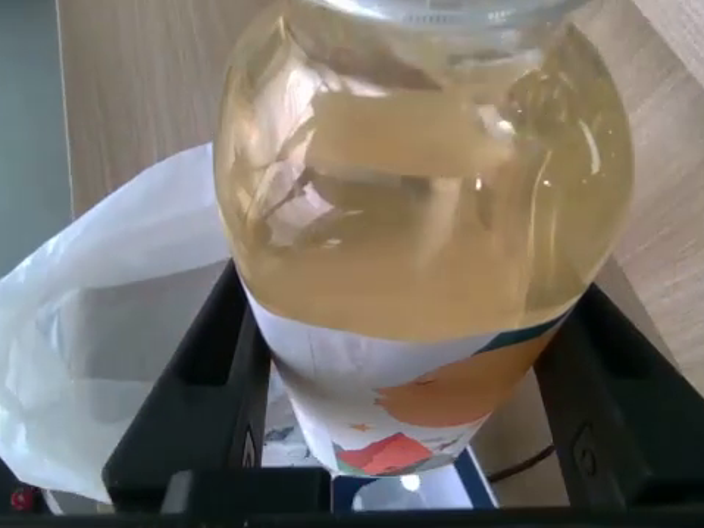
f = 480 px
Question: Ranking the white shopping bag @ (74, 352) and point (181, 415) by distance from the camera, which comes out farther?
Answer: the white shopping bag @ (74, 352)

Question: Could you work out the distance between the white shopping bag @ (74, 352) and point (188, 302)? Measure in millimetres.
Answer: ~84 mm

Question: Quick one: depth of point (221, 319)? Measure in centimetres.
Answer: ~9.2 cm

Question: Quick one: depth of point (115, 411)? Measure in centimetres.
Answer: ~31.4 cm

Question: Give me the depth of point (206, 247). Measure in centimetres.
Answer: ~36.9 cm

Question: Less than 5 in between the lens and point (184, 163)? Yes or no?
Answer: no

